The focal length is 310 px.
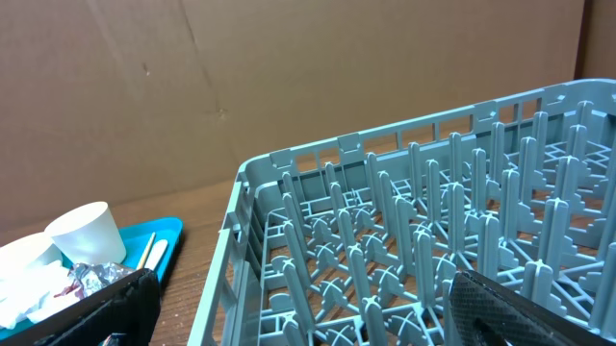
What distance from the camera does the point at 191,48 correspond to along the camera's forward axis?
53.6 centimetres

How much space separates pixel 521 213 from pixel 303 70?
0.399 m

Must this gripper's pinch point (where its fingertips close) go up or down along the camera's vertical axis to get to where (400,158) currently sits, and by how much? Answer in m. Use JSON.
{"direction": "up", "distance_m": 0.053}

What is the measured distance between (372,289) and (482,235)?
0.391 feet

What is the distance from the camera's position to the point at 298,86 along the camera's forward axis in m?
0.572

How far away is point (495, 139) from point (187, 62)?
497 millimetres

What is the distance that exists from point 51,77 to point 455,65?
2.382 ft

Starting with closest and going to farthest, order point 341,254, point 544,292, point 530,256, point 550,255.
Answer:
point 544,292 < point 550,255 < point 530,256 < point 341,254

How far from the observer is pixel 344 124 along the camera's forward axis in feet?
1.986

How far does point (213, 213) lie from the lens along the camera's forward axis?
1.745 ft

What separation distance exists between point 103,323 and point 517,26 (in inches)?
27.04

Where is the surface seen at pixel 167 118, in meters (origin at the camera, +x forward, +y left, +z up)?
(0.590, 0.260, 0.101)

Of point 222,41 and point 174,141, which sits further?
point 174,141

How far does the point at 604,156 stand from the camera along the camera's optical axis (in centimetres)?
36.9

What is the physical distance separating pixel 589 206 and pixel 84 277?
0.600 metres

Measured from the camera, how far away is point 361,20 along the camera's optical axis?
0.525 metres

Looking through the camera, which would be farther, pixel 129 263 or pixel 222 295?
pixel 129 263

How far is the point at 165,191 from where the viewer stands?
65.9cm

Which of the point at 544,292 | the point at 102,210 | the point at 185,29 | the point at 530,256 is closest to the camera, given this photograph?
the point at 544,292

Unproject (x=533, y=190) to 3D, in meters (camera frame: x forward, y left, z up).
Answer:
(0.379, -0.280, -0.023)

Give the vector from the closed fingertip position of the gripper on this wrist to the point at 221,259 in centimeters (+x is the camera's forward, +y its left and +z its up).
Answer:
(15.4, 6.6, -3.5)

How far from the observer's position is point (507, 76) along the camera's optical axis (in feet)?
1.884

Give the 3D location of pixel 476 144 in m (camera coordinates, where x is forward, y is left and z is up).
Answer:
(0.420, -0.232, 0.037)

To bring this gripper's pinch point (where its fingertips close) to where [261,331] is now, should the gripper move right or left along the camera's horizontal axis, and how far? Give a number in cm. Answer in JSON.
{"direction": "left", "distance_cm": 3.9}

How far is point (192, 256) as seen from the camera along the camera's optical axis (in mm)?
436

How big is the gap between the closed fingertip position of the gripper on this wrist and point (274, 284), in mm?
252
